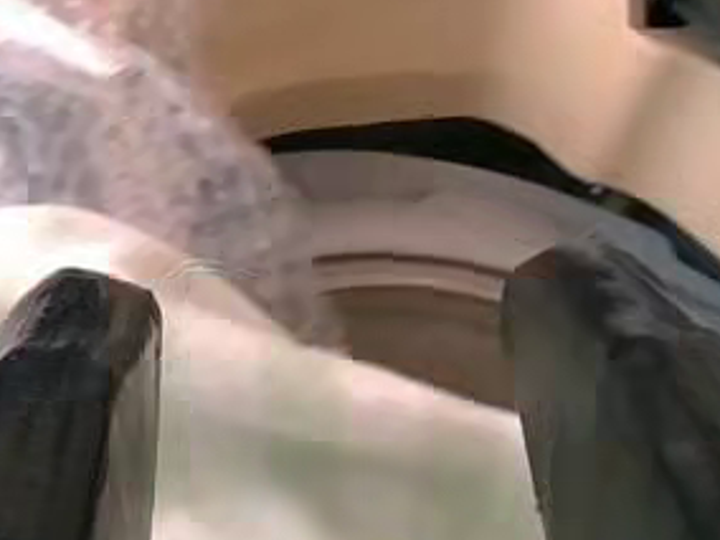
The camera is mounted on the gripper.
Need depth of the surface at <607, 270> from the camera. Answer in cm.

approx. 9.7 cm

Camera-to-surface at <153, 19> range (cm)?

approx. 25.6 cm

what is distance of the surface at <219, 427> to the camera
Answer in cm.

approx. 13.4 cm

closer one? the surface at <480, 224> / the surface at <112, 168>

the surface at <112, 168>

